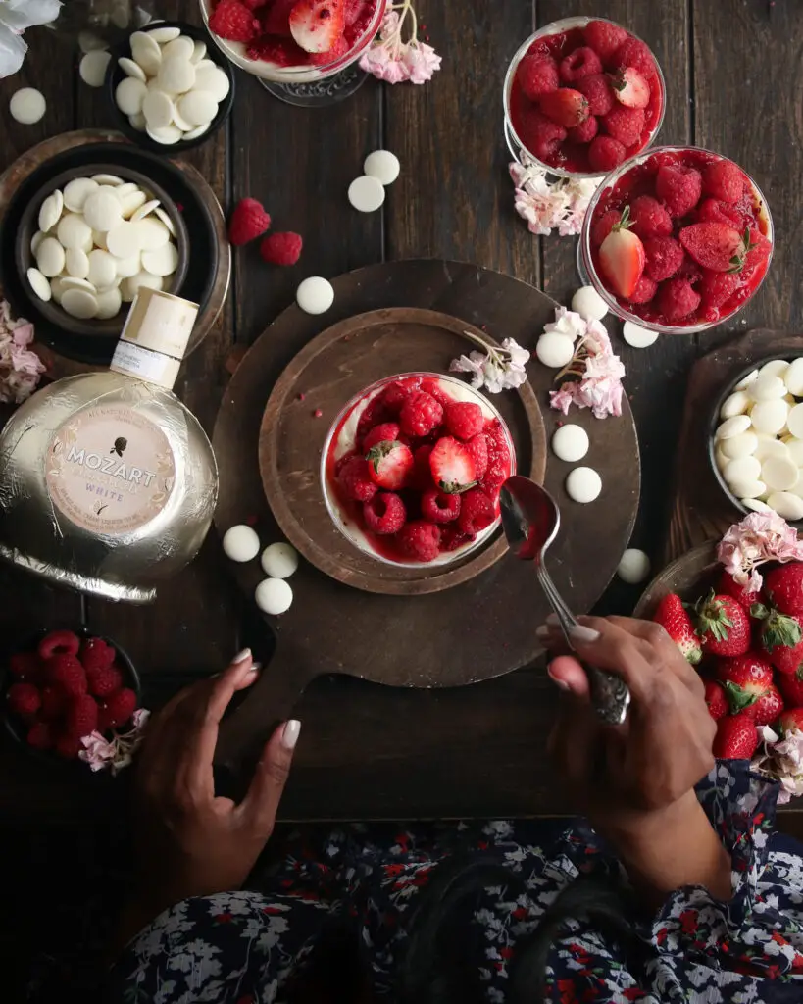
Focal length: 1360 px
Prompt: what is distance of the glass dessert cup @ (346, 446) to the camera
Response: 68.1cm.

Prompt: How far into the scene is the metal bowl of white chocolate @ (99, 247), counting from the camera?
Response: 69.8cm.

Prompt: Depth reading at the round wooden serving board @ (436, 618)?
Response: 71.3cm.

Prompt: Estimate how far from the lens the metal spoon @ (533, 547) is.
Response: 67.2cm.

